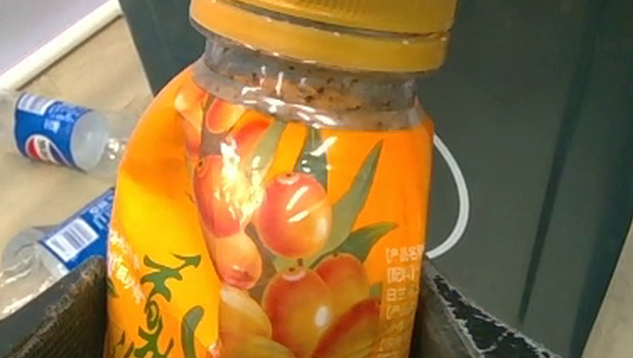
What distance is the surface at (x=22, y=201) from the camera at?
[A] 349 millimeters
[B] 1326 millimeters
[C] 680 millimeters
C
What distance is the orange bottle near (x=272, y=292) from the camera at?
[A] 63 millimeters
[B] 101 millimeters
B
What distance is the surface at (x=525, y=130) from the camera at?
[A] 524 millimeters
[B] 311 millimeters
B
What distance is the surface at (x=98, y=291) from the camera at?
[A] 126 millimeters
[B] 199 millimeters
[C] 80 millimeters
A
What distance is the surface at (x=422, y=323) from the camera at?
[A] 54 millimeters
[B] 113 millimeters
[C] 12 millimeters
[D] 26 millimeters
B
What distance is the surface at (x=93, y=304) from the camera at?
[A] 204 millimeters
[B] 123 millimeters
B
